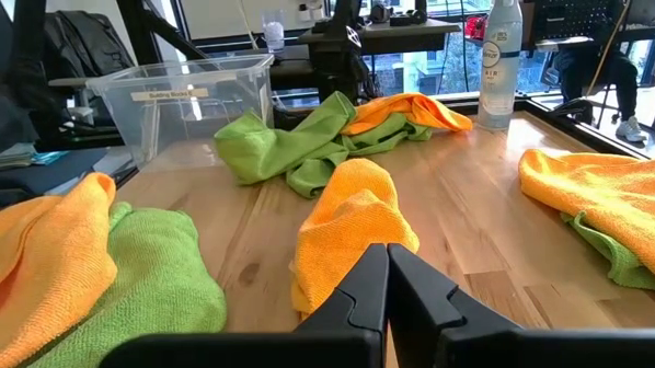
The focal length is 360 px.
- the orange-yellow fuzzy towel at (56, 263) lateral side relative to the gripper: Left.
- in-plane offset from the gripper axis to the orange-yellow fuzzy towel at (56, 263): 0.227 metres to the left, then 0.077 metres down.
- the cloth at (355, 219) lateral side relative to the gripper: Left.
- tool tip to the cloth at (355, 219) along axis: 0.177 metres.
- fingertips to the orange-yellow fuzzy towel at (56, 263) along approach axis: 0.124 metres.
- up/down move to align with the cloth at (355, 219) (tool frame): 0.066 metres down.
